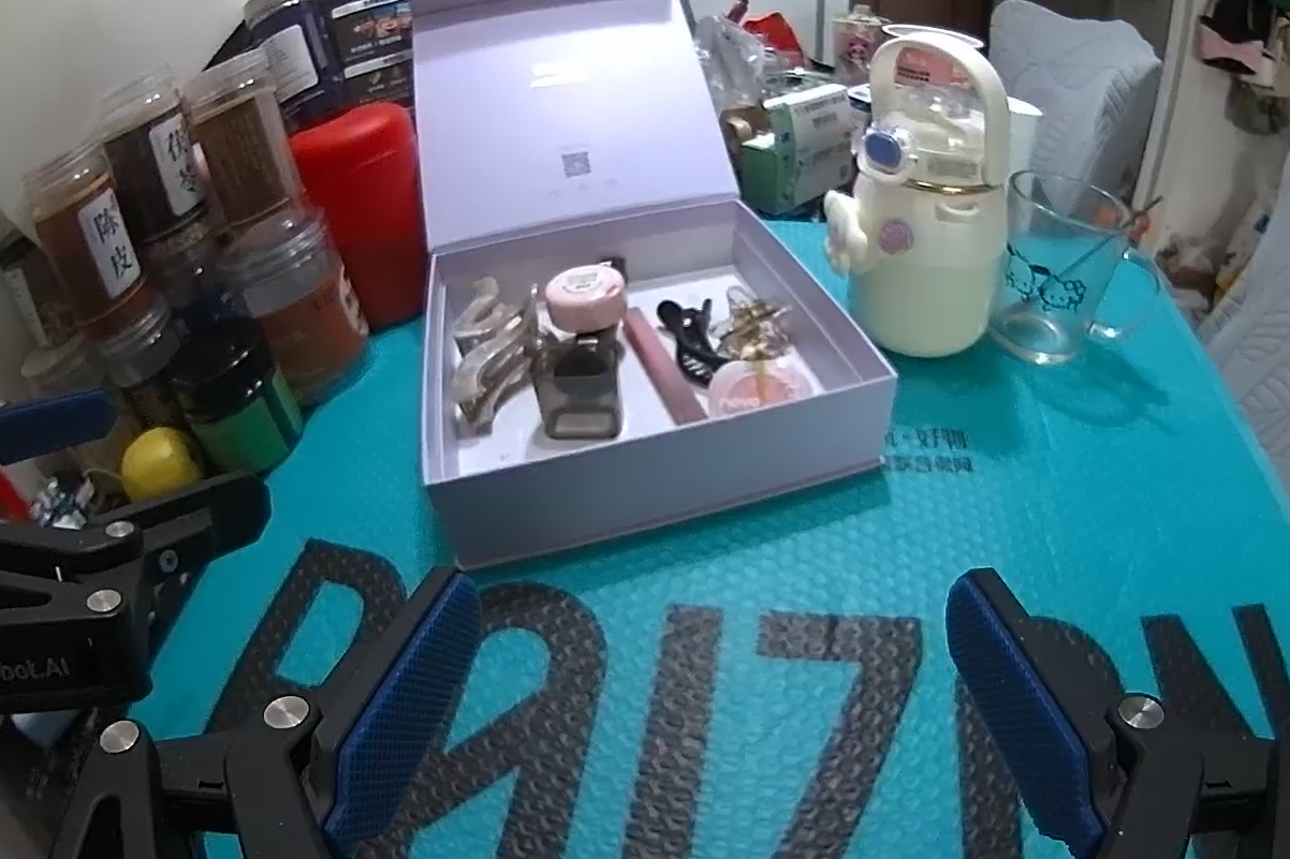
<question>Ignore everything else; how wide is the pink round compact at (587, 297)?</question>
<answer>The true width of the pink round compact at (587, 297) is 4.7 centimeters.</answer>
<question>What's the distance from my viewpoint to the red container at (361, 157)?</question>
<answer>The distance from the camera to the red container at (361, 157) comes out to 37.4 centimeters.</answer>
<question>Find which of the black hair clip at (694, 355) and the box at (569, 142) lies farther from the camera.</question>
<answer>Between the black hair clip at (694, 355) and the box at (569, 142), the more distant from the lens is the box.</answer>
<question>Judging from the image, how far is the pink round compact at (587, 297) from the box at (569, 142)?</question>
<answer>The straight-line distance between the pink round compact at (587, 297) and the box at (569, 142) is 14.5 centimeters.</answer>
